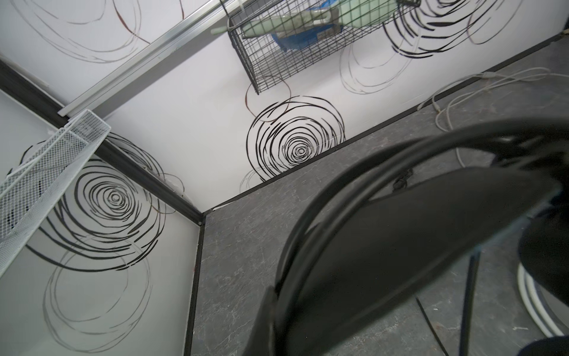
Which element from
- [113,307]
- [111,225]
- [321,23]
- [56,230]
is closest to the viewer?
[321,23]

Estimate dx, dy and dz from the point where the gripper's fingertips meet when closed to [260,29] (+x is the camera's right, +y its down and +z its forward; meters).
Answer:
(-0.028, -0.240, 0.171)

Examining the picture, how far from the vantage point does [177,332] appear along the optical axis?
504mm

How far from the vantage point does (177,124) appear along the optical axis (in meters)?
0.53

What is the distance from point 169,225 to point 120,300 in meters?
0.23

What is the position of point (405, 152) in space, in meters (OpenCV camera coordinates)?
(0.042, -0.009, 0.067)

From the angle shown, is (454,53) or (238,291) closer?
(238,291)

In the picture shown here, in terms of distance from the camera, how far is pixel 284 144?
0.63 m

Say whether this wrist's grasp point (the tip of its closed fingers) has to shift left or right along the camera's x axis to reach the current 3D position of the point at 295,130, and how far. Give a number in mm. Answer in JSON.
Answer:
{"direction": "right", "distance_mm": 39}

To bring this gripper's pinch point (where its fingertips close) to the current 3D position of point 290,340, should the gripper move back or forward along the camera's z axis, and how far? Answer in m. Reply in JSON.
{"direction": "back", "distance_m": 0.035}

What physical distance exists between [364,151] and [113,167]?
0.68m

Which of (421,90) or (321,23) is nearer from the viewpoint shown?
(321,23)

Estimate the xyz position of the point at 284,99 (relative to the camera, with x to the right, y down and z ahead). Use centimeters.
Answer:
(0.4, -20.6, 53.8)

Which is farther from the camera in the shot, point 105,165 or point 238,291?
point 105,165

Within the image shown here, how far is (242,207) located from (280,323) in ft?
1.91

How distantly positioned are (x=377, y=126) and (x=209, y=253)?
0.62 m

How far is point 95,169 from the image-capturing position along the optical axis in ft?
1.58

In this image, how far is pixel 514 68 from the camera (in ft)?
1.66

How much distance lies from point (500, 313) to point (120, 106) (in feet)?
2.65

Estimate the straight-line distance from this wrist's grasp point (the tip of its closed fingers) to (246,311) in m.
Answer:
0.42

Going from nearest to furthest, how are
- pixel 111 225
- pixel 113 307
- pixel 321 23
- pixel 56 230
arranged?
1. pixel 321 23
2. pixel 56 230
3. pixel 113 307
4. pixel 111 225

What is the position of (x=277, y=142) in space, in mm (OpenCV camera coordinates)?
(-15, -112, 619)

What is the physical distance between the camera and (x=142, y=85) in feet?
1.50

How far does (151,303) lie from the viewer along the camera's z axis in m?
0.47

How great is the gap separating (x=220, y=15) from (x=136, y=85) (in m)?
0.25

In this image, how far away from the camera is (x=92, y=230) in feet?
1.40

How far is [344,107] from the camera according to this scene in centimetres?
57.7
